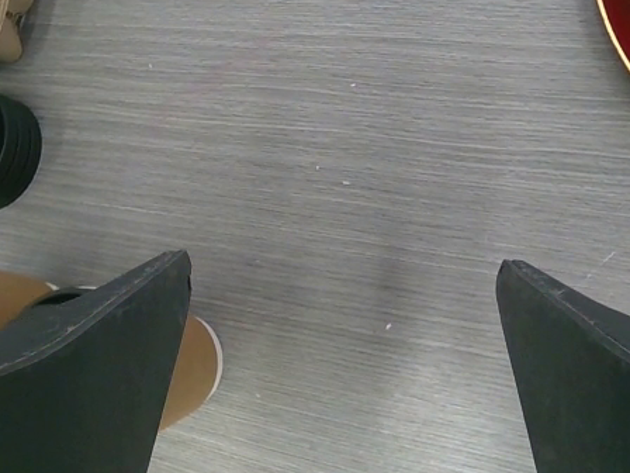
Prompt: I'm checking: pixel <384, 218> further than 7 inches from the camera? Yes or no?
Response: yes

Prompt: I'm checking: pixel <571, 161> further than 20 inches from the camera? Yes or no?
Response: no

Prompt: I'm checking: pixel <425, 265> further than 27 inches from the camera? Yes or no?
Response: no

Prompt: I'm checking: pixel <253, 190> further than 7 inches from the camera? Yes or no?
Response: yes

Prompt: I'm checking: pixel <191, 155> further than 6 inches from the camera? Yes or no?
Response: yes

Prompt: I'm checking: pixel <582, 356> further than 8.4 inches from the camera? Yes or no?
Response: no

